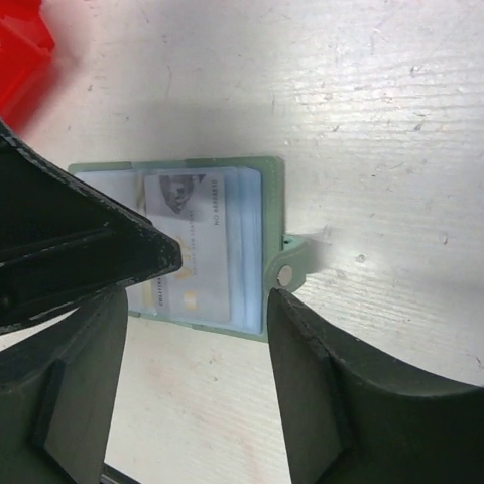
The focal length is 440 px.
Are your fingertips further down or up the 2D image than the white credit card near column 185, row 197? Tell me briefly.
In the 2D image, the fingertips appear further down.
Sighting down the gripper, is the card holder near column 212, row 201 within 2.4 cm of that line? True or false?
False
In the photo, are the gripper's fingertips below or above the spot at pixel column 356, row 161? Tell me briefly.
In the photo, the gripper's fingertips are below the spot at pixel column 356, row 161.
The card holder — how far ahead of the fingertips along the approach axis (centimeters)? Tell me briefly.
Around 9.7 cm to go.
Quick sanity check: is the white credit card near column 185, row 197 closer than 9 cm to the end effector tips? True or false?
False
